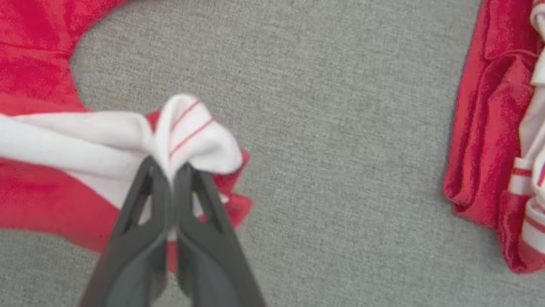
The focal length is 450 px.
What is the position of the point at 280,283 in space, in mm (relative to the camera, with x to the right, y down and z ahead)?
(3, 60, 218)

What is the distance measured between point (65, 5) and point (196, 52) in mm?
67

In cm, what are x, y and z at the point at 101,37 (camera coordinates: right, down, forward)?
(-8.1, -5.7, 20.4)

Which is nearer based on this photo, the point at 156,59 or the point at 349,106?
the point at 156,59

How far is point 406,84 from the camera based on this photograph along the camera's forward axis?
0.248 metres

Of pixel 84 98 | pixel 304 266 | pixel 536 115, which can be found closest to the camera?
pixel 84 98

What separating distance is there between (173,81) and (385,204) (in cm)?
11.8

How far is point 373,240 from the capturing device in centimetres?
23.3

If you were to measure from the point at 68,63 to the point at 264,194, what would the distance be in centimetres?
11.2

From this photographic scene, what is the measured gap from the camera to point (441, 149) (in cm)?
24.9

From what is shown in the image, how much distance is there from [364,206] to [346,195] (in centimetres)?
1.0

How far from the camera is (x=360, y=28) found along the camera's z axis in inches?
9.69

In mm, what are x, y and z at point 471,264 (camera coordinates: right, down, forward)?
(92, 53, 246)

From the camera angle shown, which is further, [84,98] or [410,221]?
[410,221]

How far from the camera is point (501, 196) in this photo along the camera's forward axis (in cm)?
24.0

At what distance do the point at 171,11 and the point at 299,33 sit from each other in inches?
2.59

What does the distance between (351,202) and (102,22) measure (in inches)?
5.87

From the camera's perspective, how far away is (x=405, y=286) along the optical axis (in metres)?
0.235

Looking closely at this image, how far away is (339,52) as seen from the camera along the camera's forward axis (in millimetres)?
240

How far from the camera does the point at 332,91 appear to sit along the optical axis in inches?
9.27

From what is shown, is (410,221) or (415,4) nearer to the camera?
(410,221)

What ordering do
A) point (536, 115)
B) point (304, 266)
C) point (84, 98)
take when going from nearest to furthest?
point (84, 98) < point (304, 266) < point (536, 115)

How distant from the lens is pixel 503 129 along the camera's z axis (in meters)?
0.247
